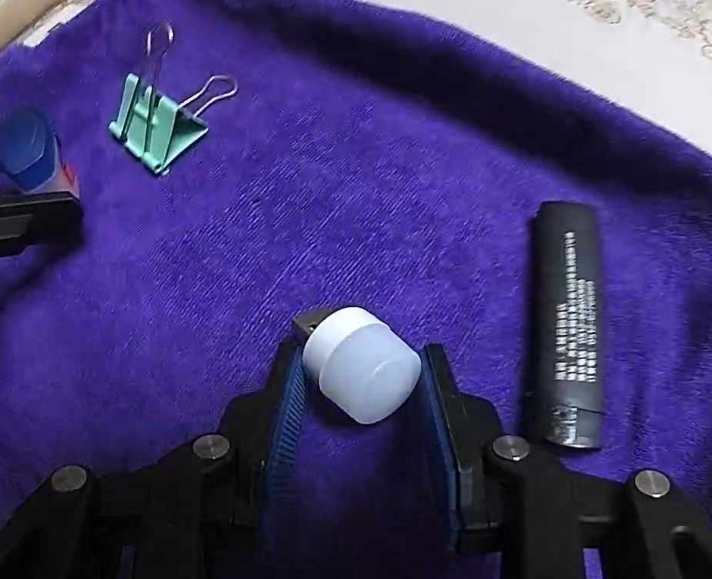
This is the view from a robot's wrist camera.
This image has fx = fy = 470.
As seen in the photo, which lies farther from the camera: the surface at (333, 83) or the small white USB light at (363, 364)?
1) the small white USB light at (363, 364)
2) the surface at (333, 83)
Answer: 2
What depth would a depth sensor at the camera report for the black remote at (570, 322)?
1) 0.07m
2) 0.13m
Answer: 2
the surface at (333, 328) further than 0.2m from cam
1) Yes
2) No
Answer: 2
